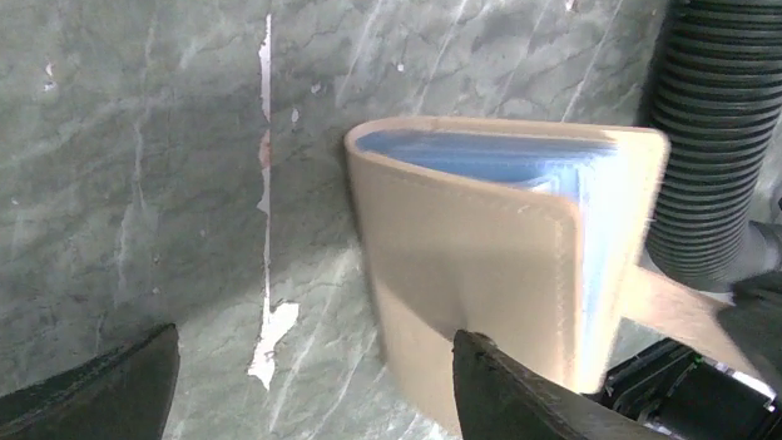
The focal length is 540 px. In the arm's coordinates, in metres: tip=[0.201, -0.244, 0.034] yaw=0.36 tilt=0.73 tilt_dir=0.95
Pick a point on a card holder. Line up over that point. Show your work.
Card holder: at (504, 203)
Going straight down, the gripper lands at: (268, 300)
Offset right in the image ≈ 0.030 m
Offset up in the image ≈ 0.043 m
Image right, in the arm's axes = (cos(yaw), sin(yaw)) = (cos(0.36), sin(0.36)) = (0.936, 0.352)
Image up, in the arm's axes = (-sin(yaw), cos(yaw)) = (-0.352, 0.936)
Move = offset right * image right + offset up * image up = 0.030 * (0.936, 0.352) + 0.043 * (-0.352, 0.936) = (0.013, 0.051) m
Target = tip + move = (0.201, -0.244) + (0.013, 0.051) = (0.214, -0.193) m
Distance to move = sqrt(0.013^2 + 0.051^2) = 0.053 m
Lined up already (within 0.02 m)? 0.053 >= 0.02, so no
